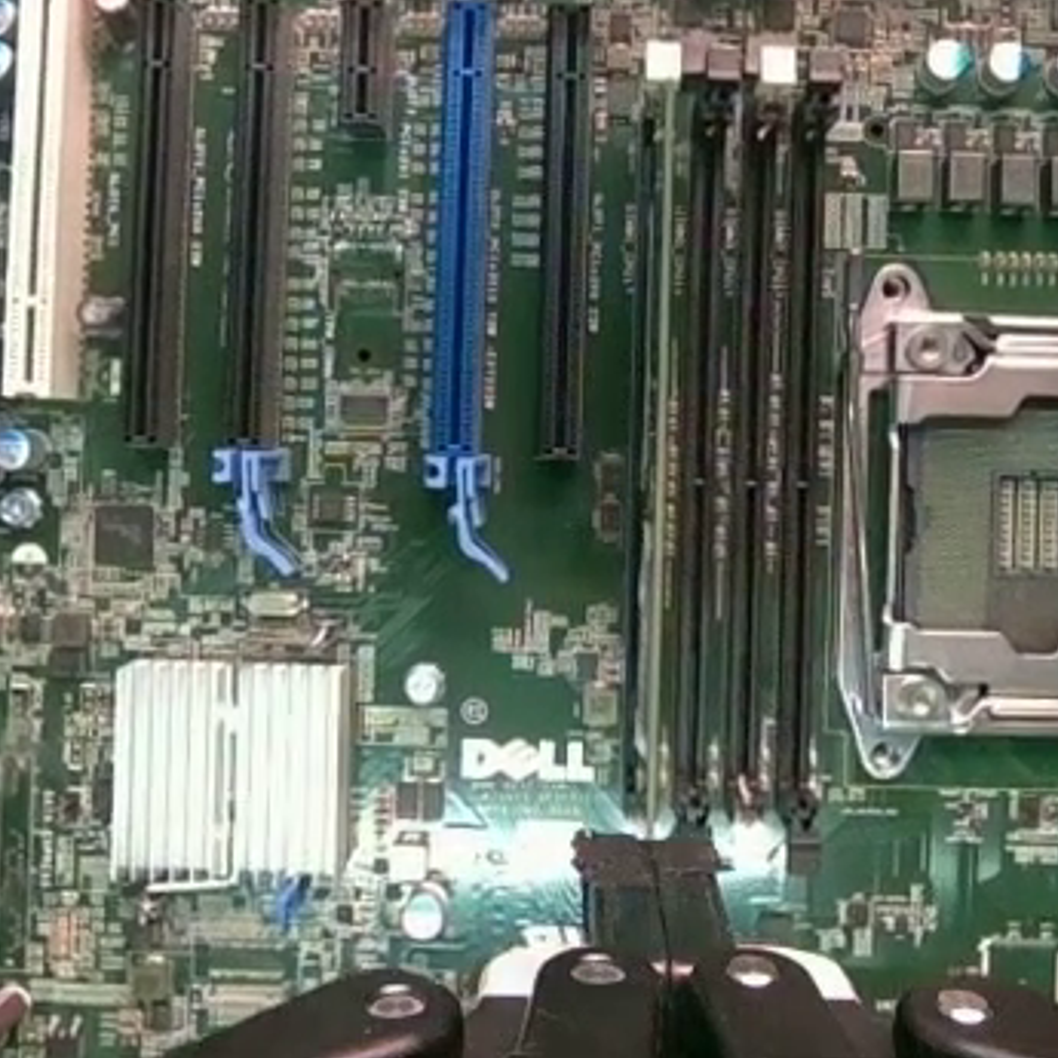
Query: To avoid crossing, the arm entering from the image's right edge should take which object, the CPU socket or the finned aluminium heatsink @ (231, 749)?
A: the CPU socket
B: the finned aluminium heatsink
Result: A: the CPU socket
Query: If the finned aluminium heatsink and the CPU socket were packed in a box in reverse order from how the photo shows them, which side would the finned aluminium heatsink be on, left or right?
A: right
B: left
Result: A: right
